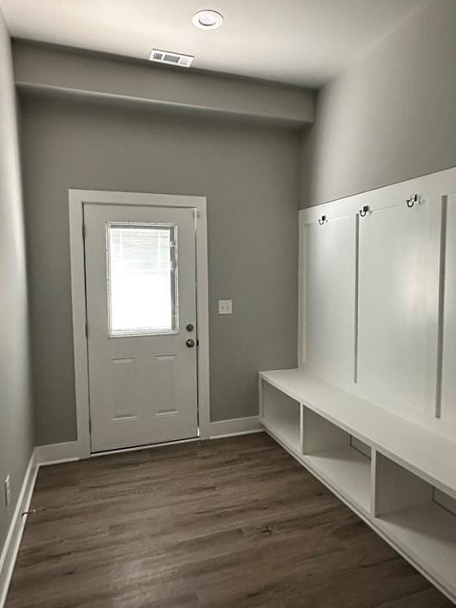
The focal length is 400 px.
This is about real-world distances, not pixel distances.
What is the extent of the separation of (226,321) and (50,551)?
6.69ft

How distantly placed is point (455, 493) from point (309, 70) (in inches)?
114

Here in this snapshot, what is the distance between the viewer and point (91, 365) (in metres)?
3.23

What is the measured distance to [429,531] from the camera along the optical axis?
7.05 ft

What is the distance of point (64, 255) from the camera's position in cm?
310

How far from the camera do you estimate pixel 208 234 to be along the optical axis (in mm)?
3451

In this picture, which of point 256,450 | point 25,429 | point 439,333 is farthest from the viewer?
point 256,450

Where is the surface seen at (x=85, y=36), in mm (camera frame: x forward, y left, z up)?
(2548, 904, 1693)

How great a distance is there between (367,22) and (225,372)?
2.75 m

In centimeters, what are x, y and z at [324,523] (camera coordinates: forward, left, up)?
(238, -57, -129)

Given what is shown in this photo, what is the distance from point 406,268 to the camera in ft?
8.05

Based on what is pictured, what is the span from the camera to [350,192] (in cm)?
299

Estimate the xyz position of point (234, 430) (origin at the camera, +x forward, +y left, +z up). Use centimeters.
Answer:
(365, -6, -113)

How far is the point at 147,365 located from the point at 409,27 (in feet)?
9.69

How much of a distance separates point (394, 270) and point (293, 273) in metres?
1.28

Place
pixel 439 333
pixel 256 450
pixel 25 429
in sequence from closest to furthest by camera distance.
pixel 439 333
pixel 25 429
pixel 256 450

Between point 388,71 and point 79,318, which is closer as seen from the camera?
point 388,71

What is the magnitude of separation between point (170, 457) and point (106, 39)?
301cm

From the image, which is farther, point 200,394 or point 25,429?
point 200,394

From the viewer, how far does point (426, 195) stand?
230 cm

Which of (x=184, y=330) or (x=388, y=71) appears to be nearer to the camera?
(x=388, y=71)

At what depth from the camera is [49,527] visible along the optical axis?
2.39 metres

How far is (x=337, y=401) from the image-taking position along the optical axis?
2.88 meters
